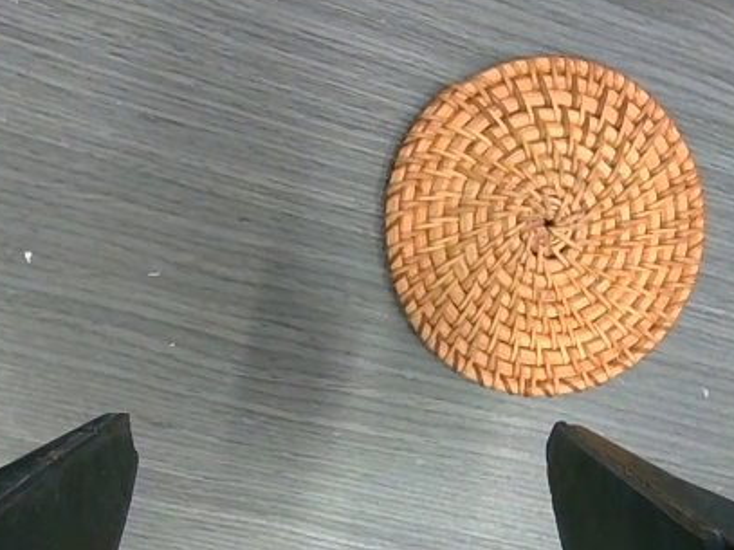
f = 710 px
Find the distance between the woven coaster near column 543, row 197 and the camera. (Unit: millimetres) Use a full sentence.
The camera is separated from the woven coaster near column 543, row 197 by 222 mm.
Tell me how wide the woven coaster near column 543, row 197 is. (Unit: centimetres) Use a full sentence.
The physical width of the woven coaster near column 543, row 197 comes out to 10.5 cm.
